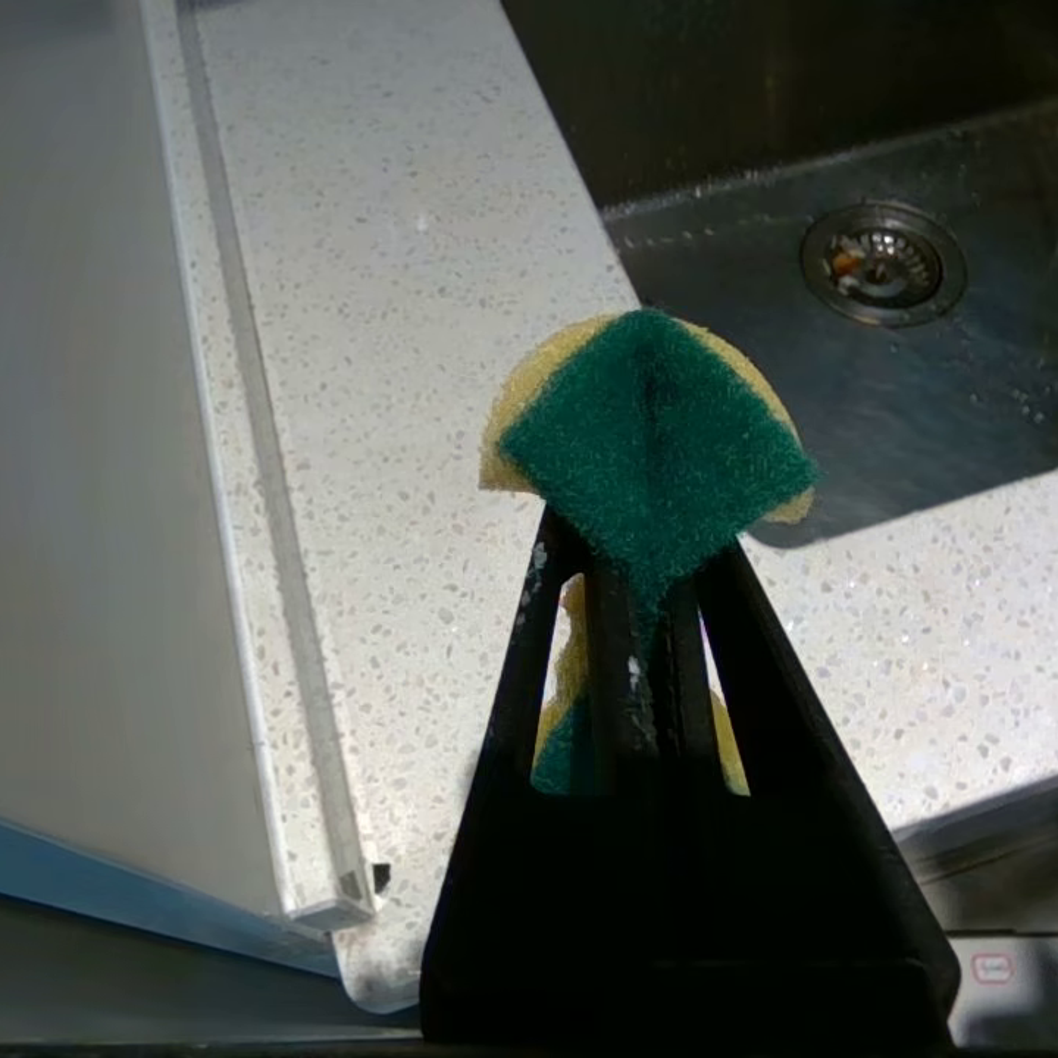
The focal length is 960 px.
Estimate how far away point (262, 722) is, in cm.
27.4
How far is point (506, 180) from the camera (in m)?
0.44
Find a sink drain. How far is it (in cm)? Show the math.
Location: (882, 262)
Opposite edges: (803, 265), (963, 265)
Size in pixels = 963 - 803 = 160 px
True size ~ 11.6 cm
Distance = focal length * true size / size in pixels = 960 * 11.6 / 160 = 69.6 cm
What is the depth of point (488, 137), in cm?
45.4
